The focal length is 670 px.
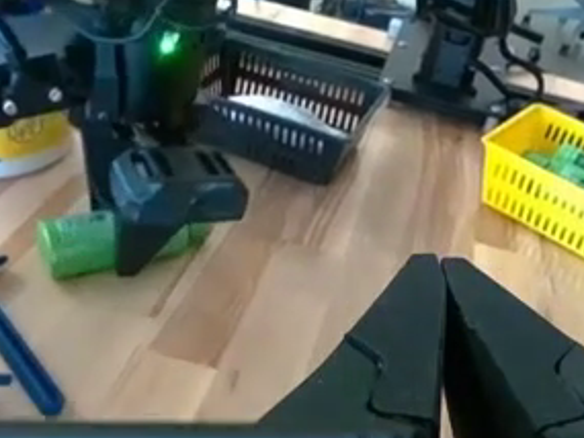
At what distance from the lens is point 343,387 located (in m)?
0.07

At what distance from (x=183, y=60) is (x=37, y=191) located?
18.7 cm

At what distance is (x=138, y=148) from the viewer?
30.6 centimetres

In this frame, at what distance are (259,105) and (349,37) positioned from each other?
31.7cm

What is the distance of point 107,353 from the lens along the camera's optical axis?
1.185 feet

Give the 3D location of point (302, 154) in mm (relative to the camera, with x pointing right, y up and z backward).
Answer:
(9, 49, -497)

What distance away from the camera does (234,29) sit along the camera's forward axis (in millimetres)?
725

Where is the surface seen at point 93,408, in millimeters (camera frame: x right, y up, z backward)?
(-93, -89, -333)

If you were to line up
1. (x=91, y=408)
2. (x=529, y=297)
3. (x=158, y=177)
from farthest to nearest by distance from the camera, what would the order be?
(x=529, y=297) → (x=91, y=408) → (x=158, y=177)

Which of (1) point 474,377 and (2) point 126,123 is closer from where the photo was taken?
(1) point 474,377

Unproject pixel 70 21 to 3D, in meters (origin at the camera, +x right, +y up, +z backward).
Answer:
(-0.100, 0.091, -0.313)

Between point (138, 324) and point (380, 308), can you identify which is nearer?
point (380, 308)

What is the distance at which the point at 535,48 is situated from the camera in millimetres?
3476

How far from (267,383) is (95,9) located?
0.662 ft

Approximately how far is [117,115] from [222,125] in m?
0.18

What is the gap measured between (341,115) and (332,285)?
20.0 cm

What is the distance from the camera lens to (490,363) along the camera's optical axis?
0.07 metres

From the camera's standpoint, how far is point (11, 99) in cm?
30.4

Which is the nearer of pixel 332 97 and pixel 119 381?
pixel 119 381

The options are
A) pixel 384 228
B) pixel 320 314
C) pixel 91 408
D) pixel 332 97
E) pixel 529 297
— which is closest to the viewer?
pixel 91 408

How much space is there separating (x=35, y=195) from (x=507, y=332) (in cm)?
42.8

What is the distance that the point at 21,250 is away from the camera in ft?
1.36

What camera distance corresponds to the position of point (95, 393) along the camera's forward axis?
0.34 m
